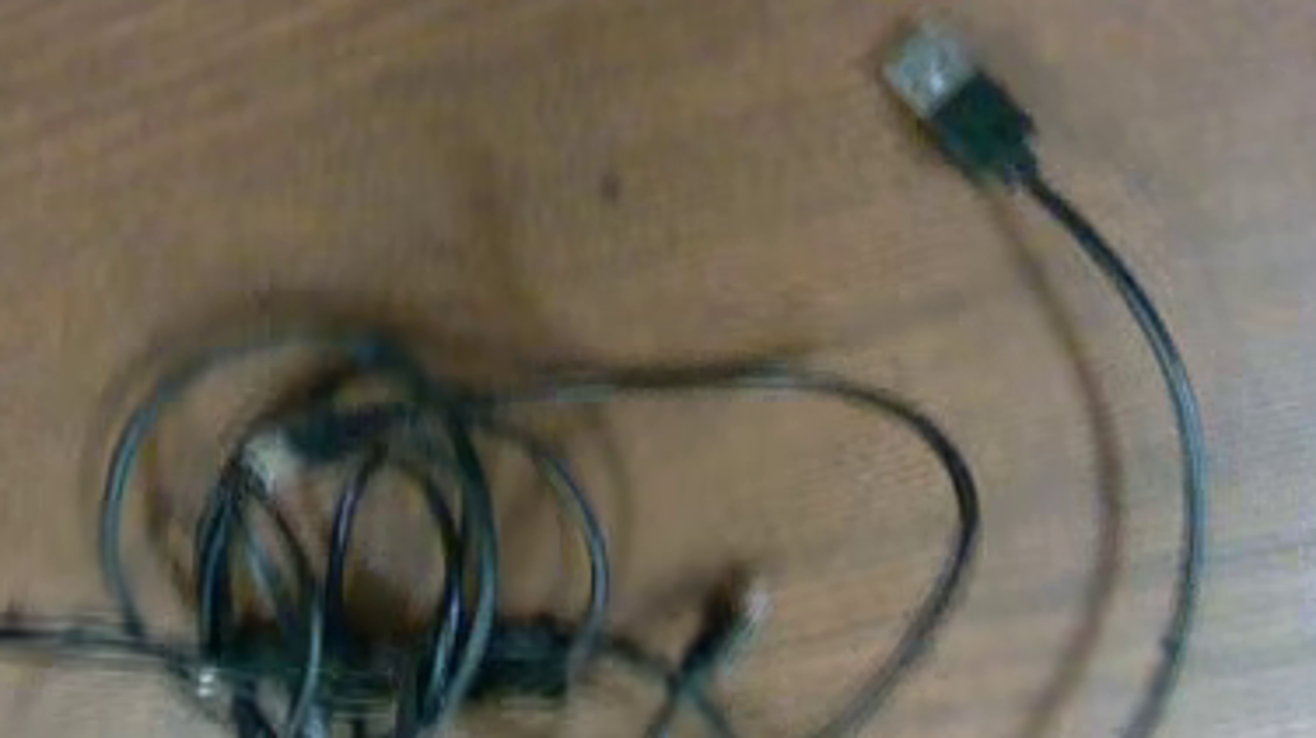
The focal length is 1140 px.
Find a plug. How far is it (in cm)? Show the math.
Pixel: (978, 124)
Edge pixels: (901, 42), (1028, 177)
Size in pixels = √((1028 − 901)² + (177 − 42)²) = 185 px
Real size ≈ 3.6 cm
Distance from the camera = focal length × real size / size in pixels = 1140 × 3.6 / 185 = 22.2 cm
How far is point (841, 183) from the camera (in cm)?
22.7
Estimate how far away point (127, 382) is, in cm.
25.7
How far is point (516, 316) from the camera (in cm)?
24.1
